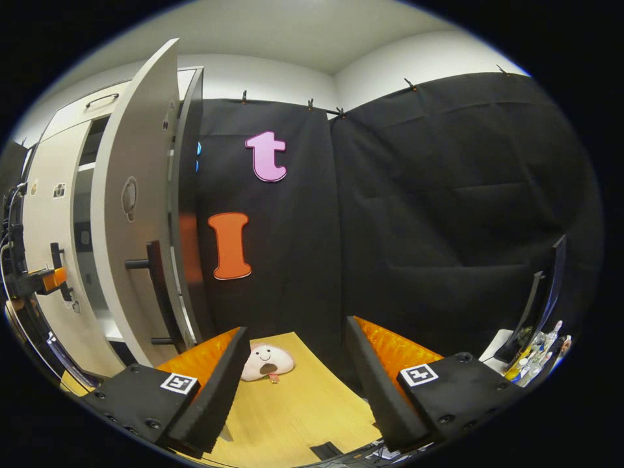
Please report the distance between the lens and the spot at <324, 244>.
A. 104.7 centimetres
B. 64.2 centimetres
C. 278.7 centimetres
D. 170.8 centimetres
A

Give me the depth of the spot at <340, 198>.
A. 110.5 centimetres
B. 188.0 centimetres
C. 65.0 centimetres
A

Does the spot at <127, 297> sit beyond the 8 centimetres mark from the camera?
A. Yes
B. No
A

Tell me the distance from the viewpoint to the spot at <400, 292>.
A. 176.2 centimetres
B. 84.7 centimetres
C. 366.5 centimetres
B

